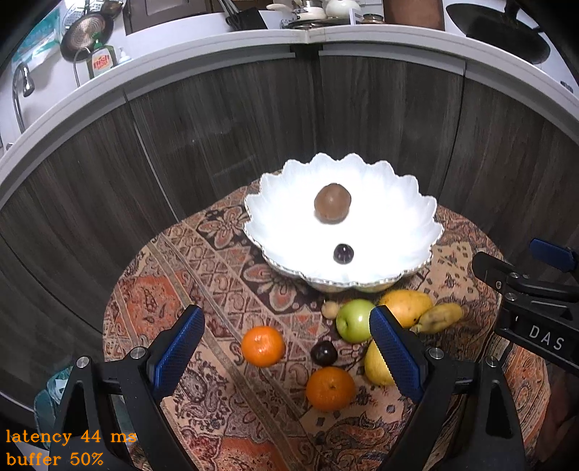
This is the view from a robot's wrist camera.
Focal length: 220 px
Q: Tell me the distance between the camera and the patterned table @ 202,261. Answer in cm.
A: 33.5
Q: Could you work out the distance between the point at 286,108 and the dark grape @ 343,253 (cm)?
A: 41.4
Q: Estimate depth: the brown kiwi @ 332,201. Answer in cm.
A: 33.0
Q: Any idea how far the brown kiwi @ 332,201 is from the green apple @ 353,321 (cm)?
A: 18.5
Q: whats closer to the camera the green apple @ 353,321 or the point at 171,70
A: green apple @ 353,321
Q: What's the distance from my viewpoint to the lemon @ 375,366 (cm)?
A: 17.3
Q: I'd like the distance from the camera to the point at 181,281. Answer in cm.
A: 31.1
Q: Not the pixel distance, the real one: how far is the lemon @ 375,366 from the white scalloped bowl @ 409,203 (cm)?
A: 26.0
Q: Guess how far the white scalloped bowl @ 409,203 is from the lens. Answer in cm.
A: 31.9
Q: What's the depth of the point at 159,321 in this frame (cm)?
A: 26.5
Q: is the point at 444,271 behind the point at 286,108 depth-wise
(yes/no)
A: No.
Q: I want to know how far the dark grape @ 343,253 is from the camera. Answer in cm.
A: 28.9
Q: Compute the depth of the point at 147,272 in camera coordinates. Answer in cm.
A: 32.9
